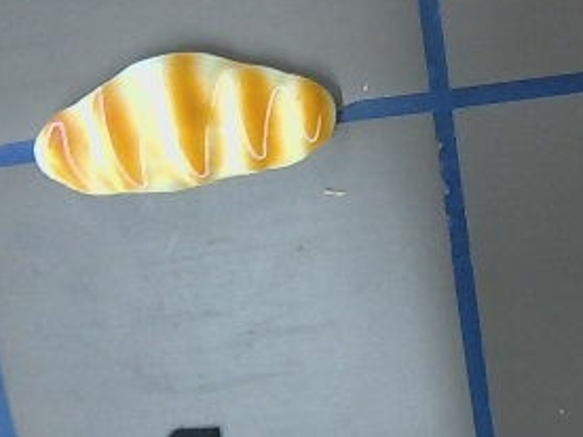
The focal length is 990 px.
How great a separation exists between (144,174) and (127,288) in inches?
2.83

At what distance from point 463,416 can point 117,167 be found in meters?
0.21

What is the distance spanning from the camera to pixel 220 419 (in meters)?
0.52

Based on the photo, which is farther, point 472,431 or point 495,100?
point 472,431

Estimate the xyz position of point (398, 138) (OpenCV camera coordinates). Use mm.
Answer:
(52, -39, 479)

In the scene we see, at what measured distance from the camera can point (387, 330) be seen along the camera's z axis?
0.50 metres

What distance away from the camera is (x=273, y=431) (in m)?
0.52

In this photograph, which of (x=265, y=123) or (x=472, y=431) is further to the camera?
(x=472, y=431)

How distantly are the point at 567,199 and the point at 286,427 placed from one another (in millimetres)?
186

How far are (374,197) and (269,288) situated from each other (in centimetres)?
7.0

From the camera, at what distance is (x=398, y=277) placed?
1.623 ft

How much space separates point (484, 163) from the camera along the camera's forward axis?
47.7cm

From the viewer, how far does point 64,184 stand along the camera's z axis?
50.1 centimetres

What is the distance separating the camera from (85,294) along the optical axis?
513 mm

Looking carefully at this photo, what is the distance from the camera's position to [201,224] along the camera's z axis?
499 mm

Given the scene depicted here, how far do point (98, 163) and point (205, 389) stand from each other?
131mm

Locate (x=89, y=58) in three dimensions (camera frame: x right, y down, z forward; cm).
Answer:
(-9.4, -7.6, 48.7)

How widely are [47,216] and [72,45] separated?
8.4 centimetres

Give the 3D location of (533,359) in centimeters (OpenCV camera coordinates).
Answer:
(12.3, 7.3, 49.6)

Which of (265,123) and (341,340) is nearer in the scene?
(265,123)

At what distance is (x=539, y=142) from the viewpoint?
1.550 feet
